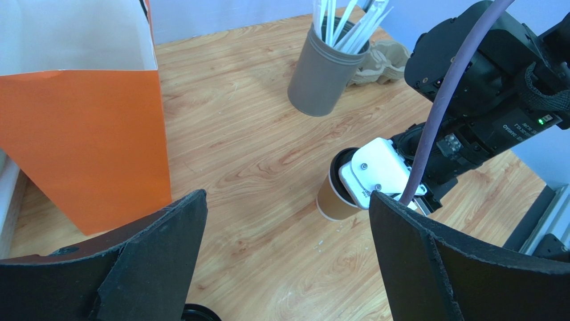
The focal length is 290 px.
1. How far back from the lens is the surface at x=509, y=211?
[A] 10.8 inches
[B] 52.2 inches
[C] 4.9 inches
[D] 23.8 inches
D
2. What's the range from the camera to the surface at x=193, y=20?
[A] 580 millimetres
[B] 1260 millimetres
A
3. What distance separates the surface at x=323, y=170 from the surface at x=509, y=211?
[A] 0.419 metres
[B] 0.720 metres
A
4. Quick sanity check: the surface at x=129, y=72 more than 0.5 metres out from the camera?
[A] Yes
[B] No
B
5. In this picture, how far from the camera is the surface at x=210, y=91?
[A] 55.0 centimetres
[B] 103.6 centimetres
A
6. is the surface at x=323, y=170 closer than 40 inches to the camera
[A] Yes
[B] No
A
